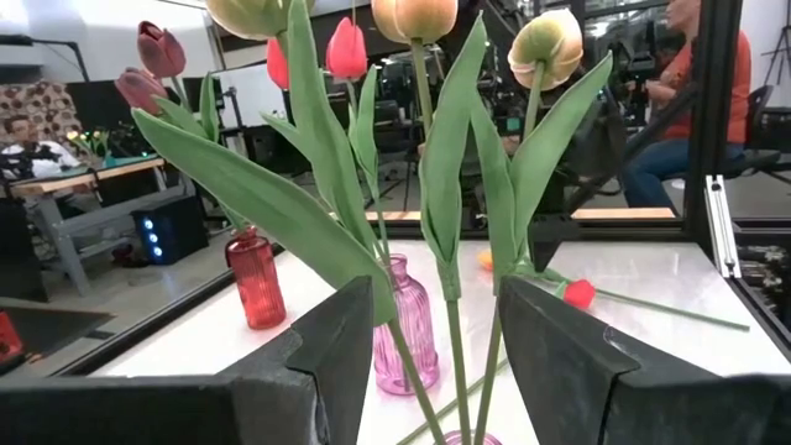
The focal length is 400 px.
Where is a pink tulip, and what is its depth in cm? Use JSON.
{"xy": [347, 59], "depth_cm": 36.4}
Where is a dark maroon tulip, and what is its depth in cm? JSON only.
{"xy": [161, 50], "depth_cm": 34.6}
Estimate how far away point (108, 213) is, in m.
3.016
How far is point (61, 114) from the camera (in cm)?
314.3
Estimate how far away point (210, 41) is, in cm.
482.8
